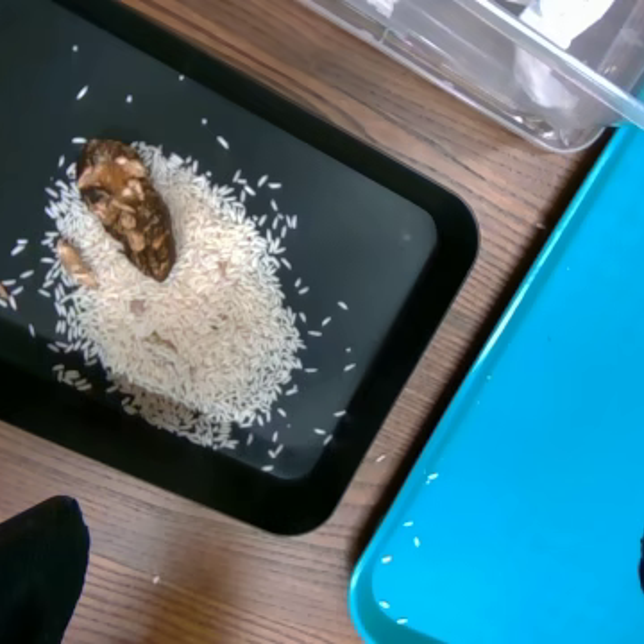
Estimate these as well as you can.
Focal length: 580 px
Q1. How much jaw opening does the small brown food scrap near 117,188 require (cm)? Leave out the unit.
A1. 2.8

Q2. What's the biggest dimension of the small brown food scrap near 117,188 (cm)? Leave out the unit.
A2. 7.0

